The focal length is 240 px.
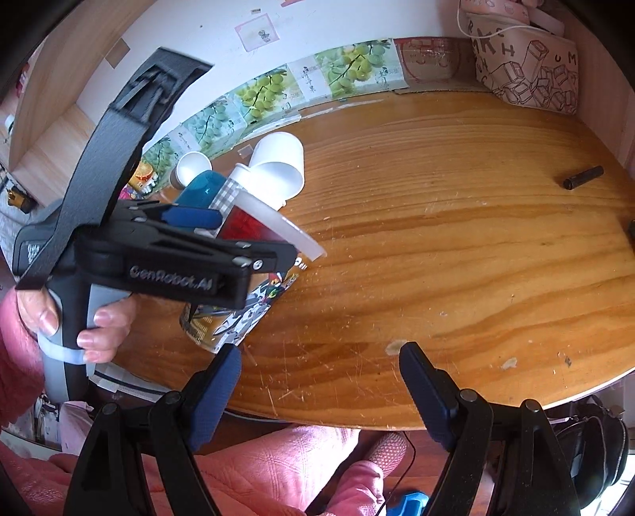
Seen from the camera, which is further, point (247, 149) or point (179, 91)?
point (247, 149)

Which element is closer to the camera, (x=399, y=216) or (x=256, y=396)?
(x=256, y=396)

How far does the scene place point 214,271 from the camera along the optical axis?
0.294ft

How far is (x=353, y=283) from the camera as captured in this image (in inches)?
7.64

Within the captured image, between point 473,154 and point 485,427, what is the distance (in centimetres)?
27.5

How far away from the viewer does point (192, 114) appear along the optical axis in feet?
1.412

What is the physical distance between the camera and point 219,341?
0.540ft

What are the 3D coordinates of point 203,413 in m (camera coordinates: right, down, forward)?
(-0.042, 0.047, 0.070)

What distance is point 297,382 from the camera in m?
0.172

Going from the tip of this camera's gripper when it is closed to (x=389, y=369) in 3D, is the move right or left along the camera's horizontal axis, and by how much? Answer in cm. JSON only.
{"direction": "right", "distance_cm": 4.4}

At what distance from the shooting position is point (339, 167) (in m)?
0.269

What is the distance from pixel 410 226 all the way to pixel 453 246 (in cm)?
4.1

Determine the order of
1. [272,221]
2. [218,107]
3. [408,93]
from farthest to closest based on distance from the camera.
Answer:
1. [218,107]
2. [408,93]
3. [272,221]

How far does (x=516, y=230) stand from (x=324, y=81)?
0.449m

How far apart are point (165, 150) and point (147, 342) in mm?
563

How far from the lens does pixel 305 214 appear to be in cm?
25.0

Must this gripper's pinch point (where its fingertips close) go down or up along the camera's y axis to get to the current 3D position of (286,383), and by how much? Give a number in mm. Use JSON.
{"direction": "down", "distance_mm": 41}

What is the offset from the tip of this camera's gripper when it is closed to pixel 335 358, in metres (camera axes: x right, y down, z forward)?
(0.009, 0.019, 0.042)

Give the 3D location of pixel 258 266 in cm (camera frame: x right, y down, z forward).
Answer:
(-3.2, -0.7, 12.2)

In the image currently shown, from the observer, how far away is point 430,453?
0.616 metres

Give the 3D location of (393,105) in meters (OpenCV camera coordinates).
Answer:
(0.116, -0.283, 0.309)

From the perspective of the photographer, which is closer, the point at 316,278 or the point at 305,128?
the point at 316,278

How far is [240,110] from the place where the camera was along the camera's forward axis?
43.9 cm

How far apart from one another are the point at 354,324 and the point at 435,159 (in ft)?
0.652

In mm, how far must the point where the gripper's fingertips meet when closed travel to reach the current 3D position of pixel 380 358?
52

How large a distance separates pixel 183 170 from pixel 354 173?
0.301m

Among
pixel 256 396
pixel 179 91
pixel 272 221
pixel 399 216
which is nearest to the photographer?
pixel 179 91
